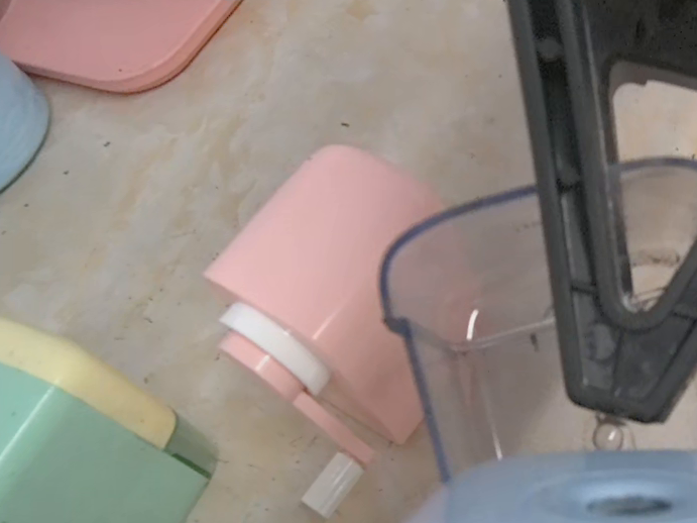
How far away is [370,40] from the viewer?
40.3 cm

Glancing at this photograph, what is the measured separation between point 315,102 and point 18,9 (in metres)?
0.204

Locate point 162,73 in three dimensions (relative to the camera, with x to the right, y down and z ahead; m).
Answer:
(-0.084, -0.087, 0.424)

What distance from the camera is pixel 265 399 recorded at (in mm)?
291

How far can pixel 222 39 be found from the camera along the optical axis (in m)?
0.440

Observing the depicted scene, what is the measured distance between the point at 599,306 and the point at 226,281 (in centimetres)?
15.1

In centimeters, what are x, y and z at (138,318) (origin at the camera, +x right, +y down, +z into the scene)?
(-8.1, 2.6, 33.9)

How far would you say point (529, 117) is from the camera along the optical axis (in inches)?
3.64

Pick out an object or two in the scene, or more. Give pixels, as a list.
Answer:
- clear tray (480, 316)

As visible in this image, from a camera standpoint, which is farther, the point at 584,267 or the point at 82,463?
the point at 82,463

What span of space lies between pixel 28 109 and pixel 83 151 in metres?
0.028

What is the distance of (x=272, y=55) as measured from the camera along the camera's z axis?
41.9 cm

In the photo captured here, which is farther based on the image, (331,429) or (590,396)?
(331,429)

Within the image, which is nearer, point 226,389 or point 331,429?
point 331,429

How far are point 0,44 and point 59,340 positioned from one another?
295 mm

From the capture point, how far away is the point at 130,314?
0.341 metres

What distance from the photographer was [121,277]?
0.356 metres

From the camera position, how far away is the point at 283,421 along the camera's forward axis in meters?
0.282
